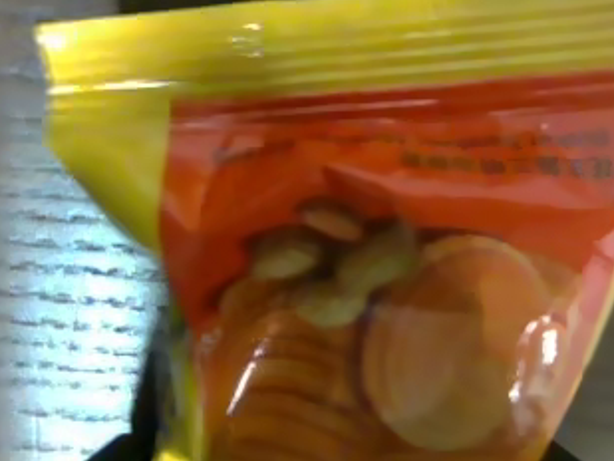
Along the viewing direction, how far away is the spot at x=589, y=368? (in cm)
That's 8.8 cm.
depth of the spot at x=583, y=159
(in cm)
Maybe 6.1 cm.
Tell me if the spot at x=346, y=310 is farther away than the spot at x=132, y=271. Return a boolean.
False
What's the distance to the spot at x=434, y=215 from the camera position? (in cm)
Somewhere near 6.1 cm.
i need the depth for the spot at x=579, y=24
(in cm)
Approximately 6.0 cm.
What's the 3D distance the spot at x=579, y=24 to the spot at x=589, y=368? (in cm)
About 5.0 cm.
